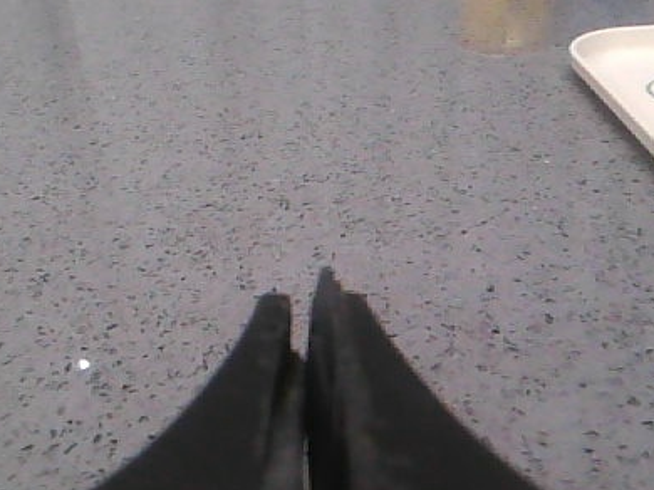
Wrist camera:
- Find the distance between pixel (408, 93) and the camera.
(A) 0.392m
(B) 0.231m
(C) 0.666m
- A
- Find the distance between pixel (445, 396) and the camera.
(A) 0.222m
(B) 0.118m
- A
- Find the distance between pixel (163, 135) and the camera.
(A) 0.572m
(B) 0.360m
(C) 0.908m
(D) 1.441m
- B
